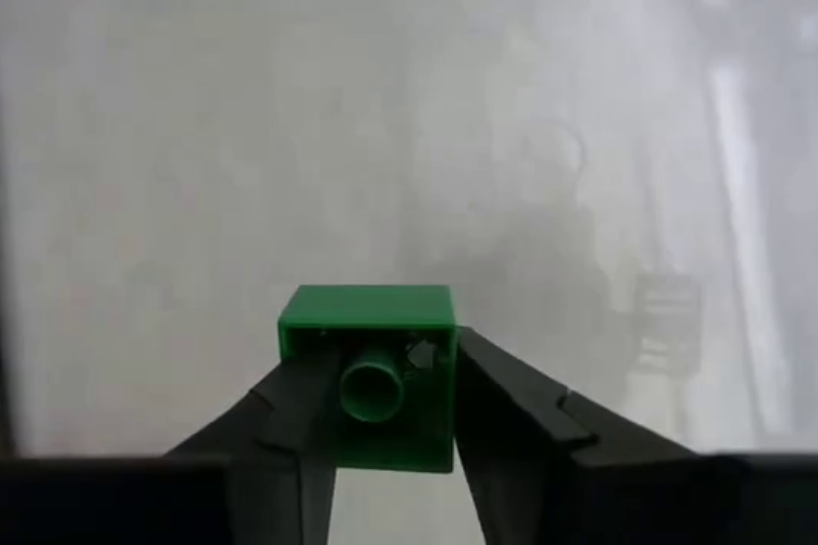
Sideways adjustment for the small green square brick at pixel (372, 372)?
0.5 centimeters to the left
